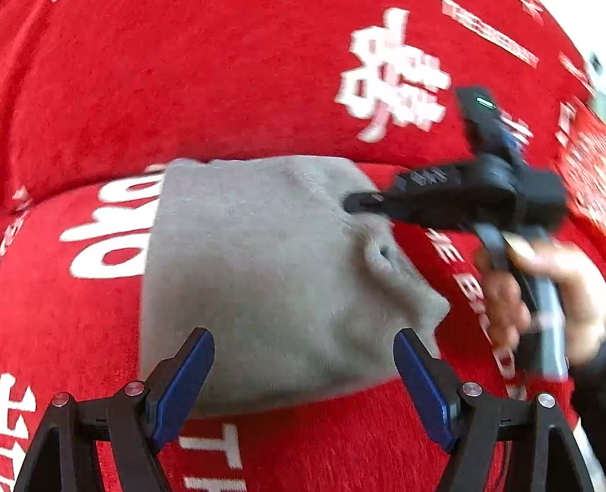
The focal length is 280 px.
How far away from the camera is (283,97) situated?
0.315 m

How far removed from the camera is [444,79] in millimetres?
348

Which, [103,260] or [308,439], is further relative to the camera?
[103,260]

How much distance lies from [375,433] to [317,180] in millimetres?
246

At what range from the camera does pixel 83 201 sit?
286 mm

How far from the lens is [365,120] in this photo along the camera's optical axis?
1.200ft

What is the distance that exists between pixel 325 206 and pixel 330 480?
0.231 meters

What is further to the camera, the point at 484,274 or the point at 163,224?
the point at 163,224

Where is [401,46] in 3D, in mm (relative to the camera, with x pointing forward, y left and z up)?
(304, -136, 282)

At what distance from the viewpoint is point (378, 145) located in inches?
15.83

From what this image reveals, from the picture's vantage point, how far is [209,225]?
24.4cm

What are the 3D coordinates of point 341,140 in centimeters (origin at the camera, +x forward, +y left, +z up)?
(38.5, -5.6, 15.3)

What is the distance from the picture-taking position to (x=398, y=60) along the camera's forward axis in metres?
0.316

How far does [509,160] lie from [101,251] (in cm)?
34.2

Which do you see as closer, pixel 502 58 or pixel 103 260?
pixel 103 260

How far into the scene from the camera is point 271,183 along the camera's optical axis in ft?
0.981

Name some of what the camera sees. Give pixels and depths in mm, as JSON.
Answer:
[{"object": "grey garment", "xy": [263, 273], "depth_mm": 211}, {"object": "red printed cover", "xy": [209, 82], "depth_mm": 276}]

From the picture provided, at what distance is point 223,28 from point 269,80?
9.0 cm
